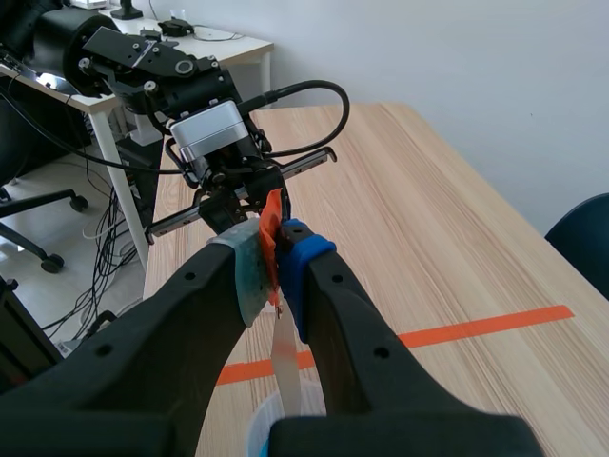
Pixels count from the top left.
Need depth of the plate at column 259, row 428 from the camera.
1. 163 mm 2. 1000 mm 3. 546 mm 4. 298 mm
4. 298 mm
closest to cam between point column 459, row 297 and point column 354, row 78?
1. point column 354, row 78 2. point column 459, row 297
2. point column 459, row 297
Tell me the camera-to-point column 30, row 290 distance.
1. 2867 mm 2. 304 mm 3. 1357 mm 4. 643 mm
3. 1357 mm
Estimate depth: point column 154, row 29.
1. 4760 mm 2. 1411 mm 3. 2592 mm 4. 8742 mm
2. 1411 mm
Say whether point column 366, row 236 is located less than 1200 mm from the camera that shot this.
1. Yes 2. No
1. Yes
